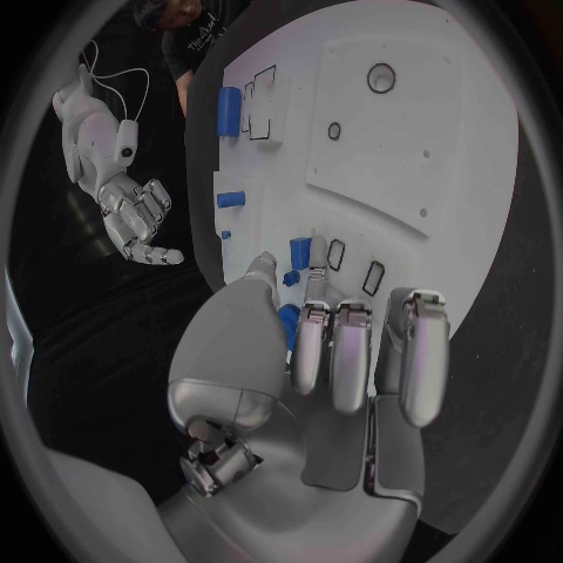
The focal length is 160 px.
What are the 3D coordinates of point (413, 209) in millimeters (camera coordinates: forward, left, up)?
(83, -87, 40)

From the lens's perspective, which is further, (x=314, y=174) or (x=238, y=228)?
(x=238, y=228)

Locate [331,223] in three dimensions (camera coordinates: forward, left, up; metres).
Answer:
(0.137, -0.042, 0.043)

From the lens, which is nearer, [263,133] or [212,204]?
[263,133]

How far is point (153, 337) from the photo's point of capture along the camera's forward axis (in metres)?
0.628

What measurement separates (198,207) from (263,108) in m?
0.362

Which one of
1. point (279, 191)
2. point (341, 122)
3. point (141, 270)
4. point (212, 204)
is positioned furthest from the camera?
point (141, 270)

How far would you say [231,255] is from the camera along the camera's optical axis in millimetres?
299

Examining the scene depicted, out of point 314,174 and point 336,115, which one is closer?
point 336,115

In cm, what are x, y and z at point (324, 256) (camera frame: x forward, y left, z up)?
(13.9, -3.6, 2.0)

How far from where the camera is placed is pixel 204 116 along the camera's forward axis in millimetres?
270

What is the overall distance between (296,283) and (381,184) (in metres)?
0.134

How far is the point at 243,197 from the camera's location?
8.22 inches

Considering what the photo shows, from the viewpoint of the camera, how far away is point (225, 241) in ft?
0.978

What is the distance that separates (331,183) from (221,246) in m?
0.296

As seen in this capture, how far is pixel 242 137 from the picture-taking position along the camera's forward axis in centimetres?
19.7

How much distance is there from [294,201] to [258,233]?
7.8 cm

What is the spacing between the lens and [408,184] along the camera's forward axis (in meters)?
0.080

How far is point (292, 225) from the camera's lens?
17.5 centimetres

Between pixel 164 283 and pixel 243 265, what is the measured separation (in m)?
0.985

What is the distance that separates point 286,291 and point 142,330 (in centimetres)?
89.1

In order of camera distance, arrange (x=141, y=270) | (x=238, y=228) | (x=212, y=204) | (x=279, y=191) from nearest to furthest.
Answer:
(x=279, y=191)
(x=238, y=228)
(x=212, y=204)
(x=141, y=270)

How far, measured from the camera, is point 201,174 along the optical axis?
347 mm
